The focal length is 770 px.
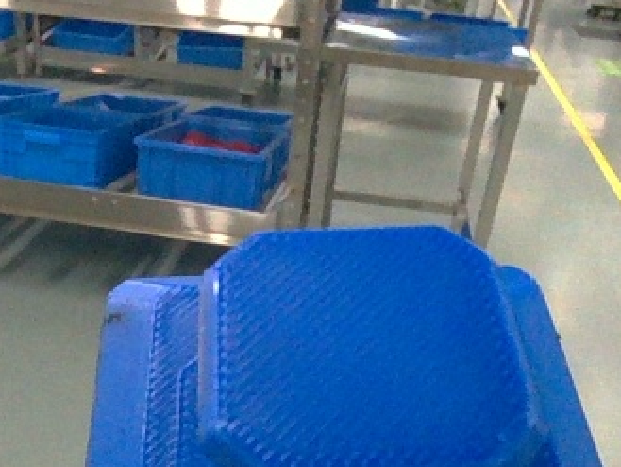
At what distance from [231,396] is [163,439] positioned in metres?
0.01

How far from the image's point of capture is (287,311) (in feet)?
0.22

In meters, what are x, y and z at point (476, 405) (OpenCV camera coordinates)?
(0.013, 0.014, 0.061)

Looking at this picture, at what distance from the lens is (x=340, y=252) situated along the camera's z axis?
2.85 inches

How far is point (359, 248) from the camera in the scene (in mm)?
73

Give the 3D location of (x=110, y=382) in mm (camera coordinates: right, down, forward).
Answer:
(-19, 14, 70)

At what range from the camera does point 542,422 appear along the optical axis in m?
0.06

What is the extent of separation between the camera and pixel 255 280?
6.9cm

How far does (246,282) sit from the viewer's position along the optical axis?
6.9 cm

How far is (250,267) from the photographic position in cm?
7.0

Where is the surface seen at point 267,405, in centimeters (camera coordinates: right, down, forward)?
(-0.4, 1.4, 6.1)

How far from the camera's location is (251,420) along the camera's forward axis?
2.34 inches

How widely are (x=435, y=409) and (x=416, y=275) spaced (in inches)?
0.56

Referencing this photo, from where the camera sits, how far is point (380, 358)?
0.210 ft
